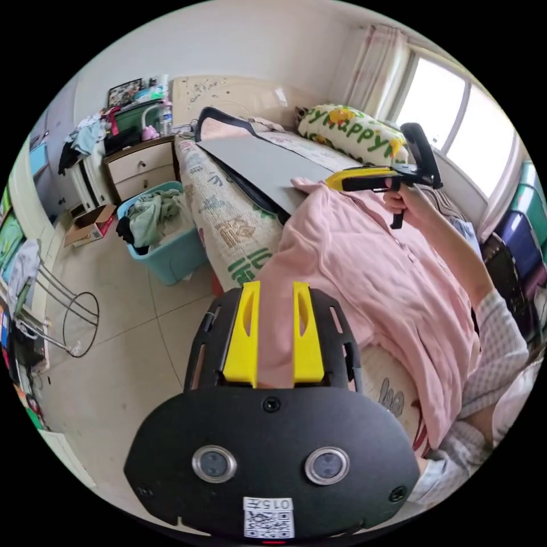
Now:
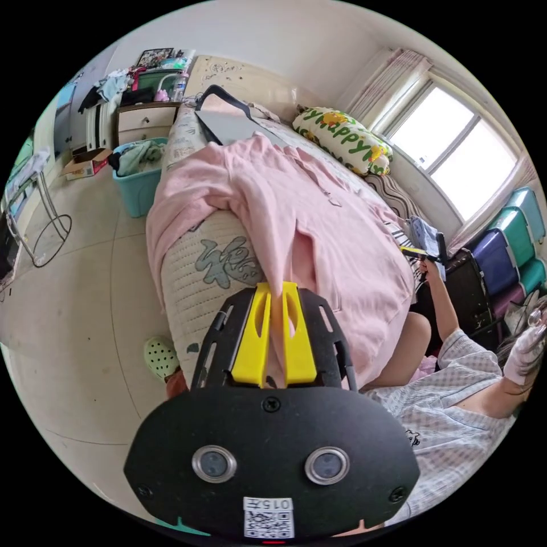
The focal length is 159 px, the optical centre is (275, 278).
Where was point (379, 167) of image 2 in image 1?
[400, 161]
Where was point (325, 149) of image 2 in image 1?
[340, 150]
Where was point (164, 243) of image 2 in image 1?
hidden
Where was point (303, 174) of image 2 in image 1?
[375, 227]
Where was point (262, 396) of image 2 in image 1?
on the gripper
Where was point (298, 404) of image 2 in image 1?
on the gripper
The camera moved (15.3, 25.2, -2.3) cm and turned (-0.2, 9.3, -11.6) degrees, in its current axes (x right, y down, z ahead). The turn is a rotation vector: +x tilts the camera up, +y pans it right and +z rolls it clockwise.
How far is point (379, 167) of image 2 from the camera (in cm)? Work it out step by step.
In image 1: (400, 161)
Lens distortion: too large to triangulate
Estimated depth ~ 115.0 cm
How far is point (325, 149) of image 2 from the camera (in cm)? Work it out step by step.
In image 1: (340, 150)
Lens distortion: too large to triangulate
Estimated depth ~ 130.8 cm
